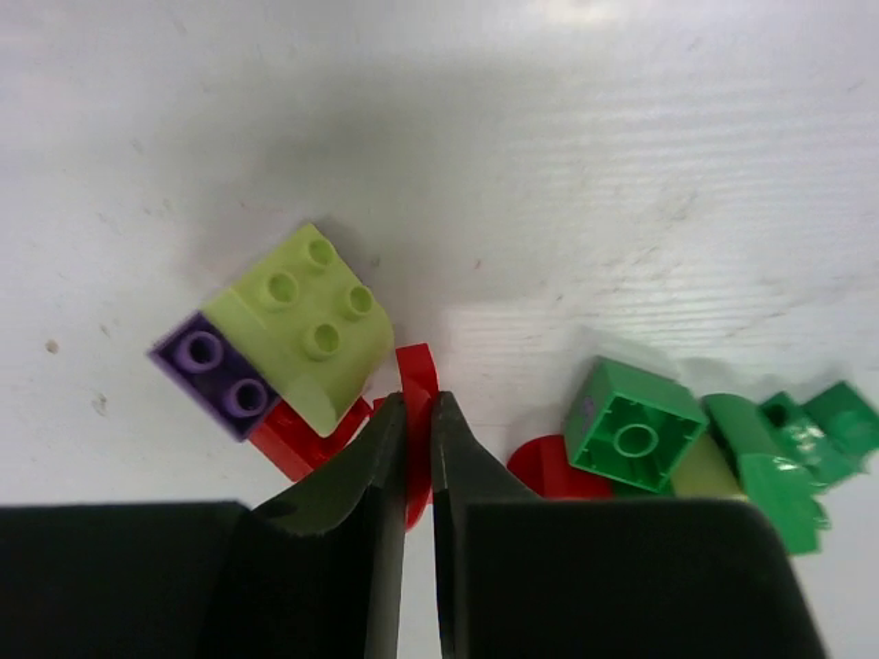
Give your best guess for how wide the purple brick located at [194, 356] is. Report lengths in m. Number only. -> 0.016
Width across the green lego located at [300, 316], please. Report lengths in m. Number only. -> 0.043
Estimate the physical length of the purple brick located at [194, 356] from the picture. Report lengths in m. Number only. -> 0.031
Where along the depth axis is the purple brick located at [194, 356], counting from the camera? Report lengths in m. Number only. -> 0.132
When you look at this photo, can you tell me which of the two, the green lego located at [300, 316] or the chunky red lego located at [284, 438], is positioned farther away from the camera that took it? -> chunky red lego
